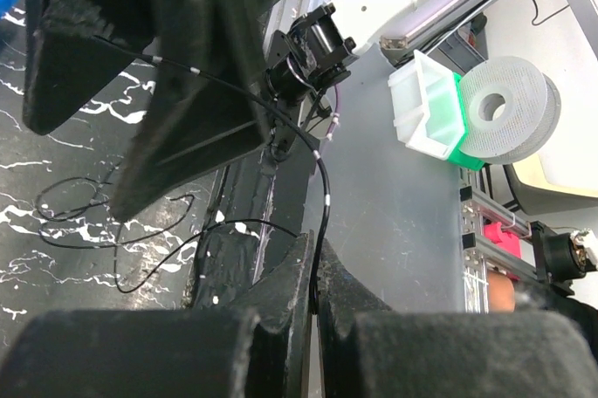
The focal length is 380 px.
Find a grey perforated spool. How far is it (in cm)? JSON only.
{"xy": [505, 87], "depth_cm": 70.8}
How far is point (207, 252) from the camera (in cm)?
42.2
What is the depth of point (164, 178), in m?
0.170
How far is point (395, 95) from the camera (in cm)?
73.7
